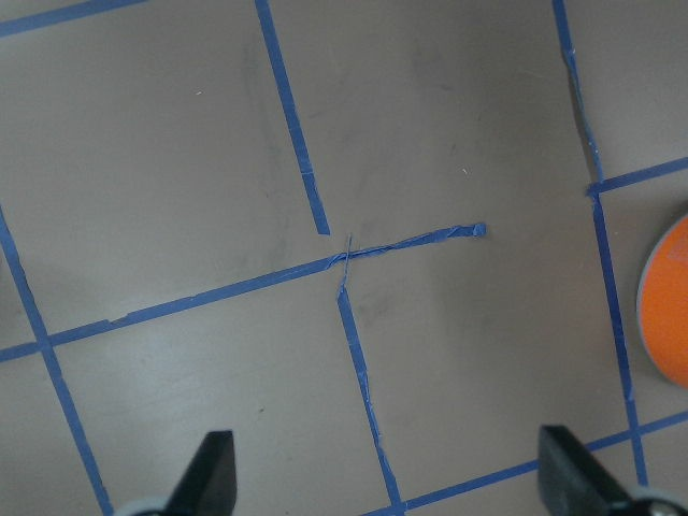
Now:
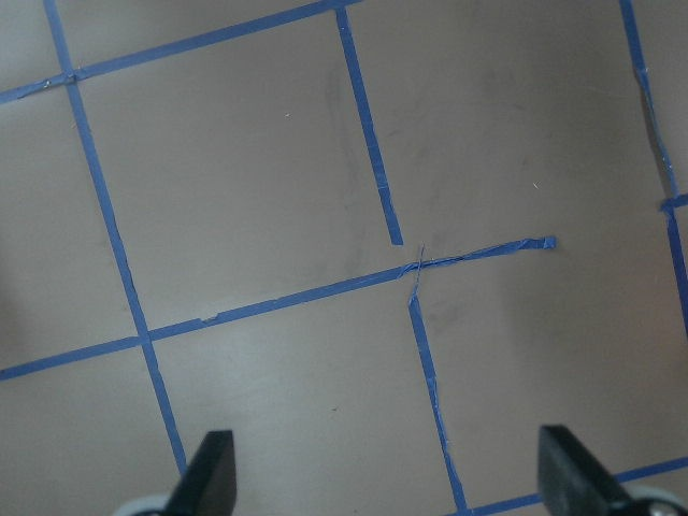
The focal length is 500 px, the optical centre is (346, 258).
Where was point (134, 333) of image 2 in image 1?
[32, 339]
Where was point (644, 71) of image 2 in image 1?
[571, 52]
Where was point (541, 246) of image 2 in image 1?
[471, 234]
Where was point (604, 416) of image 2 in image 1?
[534, 402]
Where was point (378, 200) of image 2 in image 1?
[302, 187]
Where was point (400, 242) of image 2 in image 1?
[327, 231]
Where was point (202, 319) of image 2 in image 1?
[110, 320]
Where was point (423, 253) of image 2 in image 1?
[350, 242]
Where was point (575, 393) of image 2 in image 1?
[506, 381]
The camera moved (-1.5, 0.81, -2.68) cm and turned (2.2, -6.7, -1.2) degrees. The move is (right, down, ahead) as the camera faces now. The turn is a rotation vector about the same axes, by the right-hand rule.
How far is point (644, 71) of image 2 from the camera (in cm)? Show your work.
Same point in image 1: (571, 52)
Lens distortion: small
Corrected for the turn = (571, 52) rotated by (-2.2, 6.7, 1.2) degrees = (646, 68)
Disparity in y = 68 - 71 = -3 px, too small to triangulate
Estimated depth: about 42.7 cm
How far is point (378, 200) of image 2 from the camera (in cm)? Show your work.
Same point in image 1: (302, 187)
Lens distortion: small
Corrected for the turn = (302, 187) rotated by (-2.2, 6.7, 1.2) degrees = (362, 206)
Disparity in x = 362 - 378 = -16 px
Pixels from centre = 362 - 346 = 16 px
Depth = (focal length * move right - pixels from centre * move ahead) / disparity = (500 * (-1.5) - 16 * (-2.68)) / (-16) = (-750 - (-42.88)) / (-16) = -707.12 / (-16) = 44.2 cm
